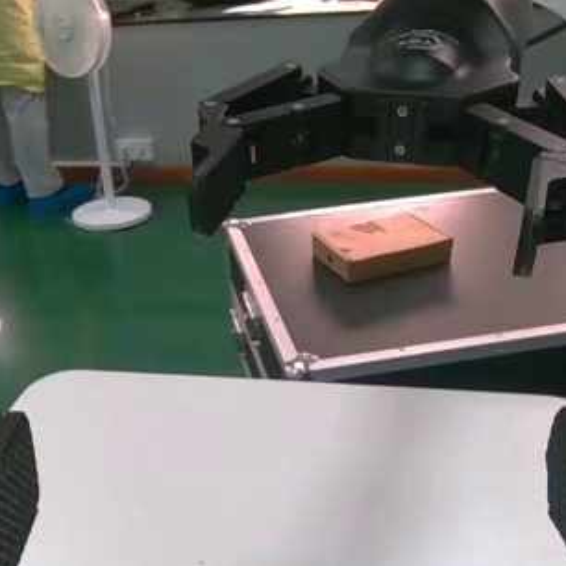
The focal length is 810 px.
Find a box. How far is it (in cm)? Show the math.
Pixel: (391, 245)
Endpoints: (318, 262), (442, 233)
Size in pixels = √((442 − 318)² + (262 − 233)²) = 127 px
True size ≈ 26.6 cm
Depth = focal length × true size / size in pixels = 810 × 26.6 / 127 = 169.7 cm
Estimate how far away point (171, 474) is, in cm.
71.1
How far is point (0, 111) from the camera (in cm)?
337.2
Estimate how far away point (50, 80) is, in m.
3.513
